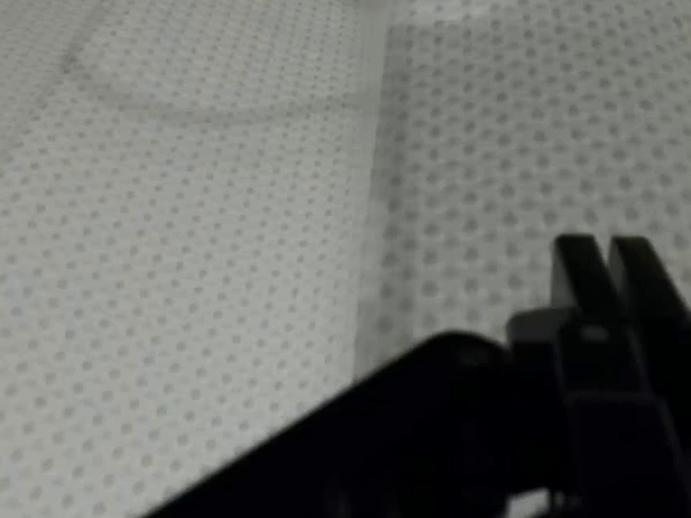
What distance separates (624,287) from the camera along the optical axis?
144 millimetres

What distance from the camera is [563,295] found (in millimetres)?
148

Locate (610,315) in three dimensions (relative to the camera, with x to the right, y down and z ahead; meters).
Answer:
(0.042, 0.009, 0.131)

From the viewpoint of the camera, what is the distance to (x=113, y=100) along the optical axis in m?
0.385

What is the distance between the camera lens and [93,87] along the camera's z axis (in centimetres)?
38.9

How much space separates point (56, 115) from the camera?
1.225 ft

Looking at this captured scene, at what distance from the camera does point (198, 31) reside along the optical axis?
1.419 ft

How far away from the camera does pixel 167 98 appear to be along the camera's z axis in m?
0.390

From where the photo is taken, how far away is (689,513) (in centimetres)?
8.2

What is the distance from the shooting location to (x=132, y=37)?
0.419 m
